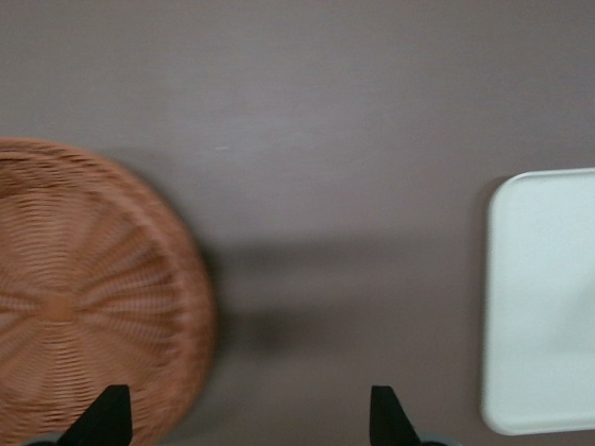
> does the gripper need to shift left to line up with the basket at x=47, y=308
Yep.
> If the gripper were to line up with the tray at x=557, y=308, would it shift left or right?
Right.
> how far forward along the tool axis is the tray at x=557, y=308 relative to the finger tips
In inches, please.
Approx. 9.4 in.
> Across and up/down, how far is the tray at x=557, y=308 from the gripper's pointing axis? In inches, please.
Right: 11.2 in; down: 1.4 in.
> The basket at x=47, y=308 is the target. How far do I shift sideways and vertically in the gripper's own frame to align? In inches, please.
Left: 8.3 in; down: 1.2 in.
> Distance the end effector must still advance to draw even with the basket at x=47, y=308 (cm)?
Approx. 22.2 cm.
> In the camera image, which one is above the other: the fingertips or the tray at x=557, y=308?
The tray at x=557, y=308.
